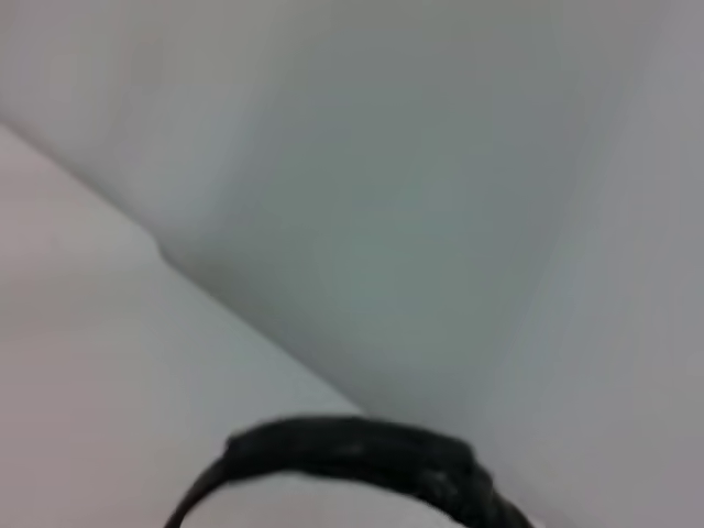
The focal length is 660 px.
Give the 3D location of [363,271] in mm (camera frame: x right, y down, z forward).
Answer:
(3, 4, 523)

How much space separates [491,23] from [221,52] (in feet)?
0.790

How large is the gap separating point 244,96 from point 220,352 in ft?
0.733

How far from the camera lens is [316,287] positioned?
21.54 inches

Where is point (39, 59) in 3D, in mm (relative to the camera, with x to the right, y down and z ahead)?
(-332, -214, 698)

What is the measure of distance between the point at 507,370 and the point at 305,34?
0.303 metres

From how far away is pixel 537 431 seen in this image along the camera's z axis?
0.466 metres

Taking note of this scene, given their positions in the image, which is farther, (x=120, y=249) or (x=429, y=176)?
(x=120, y=249)

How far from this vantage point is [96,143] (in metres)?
0.664

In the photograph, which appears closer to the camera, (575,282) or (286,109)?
(575,282)

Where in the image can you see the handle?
(363,449)

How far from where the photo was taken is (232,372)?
46.8 centimetres

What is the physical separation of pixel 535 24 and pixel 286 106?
207 mm

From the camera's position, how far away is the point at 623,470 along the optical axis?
44.2cm

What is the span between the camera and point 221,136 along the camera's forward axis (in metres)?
0.585

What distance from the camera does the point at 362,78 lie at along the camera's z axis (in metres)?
0.510

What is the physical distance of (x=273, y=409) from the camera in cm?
44.9
